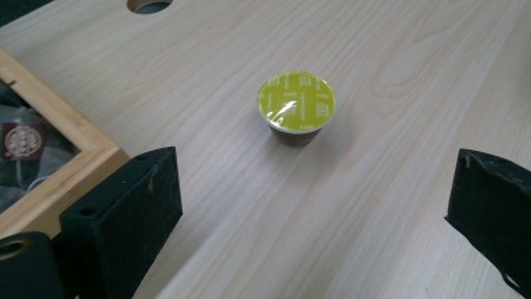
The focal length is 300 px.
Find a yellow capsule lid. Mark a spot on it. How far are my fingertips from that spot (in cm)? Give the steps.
Where the fingertips would meet: at (313, 165), depth ≈ 11.4 cm
Yellow capsule lid: at (296, 100), depth ≈ 20.1 cm
Ahead = object depth - fingertip depth = 20.1 - 11.4 = 8.7 cm
Right of the fingertips ≈ -0.4 cm
Down from the fingertips ≈ -3.8 cm
Distance = √(ahead² + right² + down²) = √(8.7² + (-0.4)² + (-3.8)²) = 9.5 cm
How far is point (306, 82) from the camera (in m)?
0.208
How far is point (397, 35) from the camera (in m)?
0.293
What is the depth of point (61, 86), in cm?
25.7
